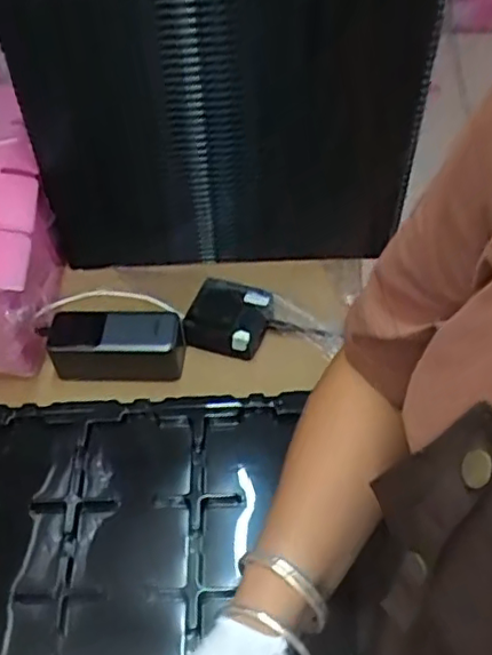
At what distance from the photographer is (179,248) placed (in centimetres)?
85.4

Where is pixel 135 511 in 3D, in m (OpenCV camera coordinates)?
(-0.091, 0.152, 0.540)

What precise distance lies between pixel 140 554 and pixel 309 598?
188 millimetres

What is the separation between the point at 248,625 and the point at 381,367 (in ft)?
0.563

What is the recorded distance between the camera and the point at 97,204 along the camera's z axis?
0.792 meters

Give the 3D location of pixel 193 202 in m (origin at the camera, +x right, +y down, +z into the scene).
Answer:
(-0.061, -0.136, 0.814)

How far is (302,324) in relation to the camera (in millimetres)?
729

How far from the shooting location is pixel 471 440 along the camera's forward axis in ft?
0.981

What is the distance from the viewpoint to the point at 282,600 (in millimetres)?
369

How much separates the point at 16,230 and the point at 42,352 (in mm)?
124

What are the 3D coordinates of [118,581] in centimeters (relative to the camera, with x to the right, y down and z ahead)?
(-10.0, 19.9, 50.2)

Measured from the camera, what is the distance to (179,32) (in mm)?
660

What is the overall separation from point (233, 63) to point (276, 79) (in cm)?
4.2

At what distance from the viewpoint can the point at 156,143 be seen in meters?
0.750

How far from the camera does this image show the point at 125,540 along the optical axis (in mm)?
524

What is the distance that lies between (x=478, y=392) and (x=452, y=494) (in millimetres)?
47

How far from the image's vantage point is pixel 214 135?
29.11 inches

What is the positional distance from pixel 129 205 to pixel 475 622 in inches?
24.42
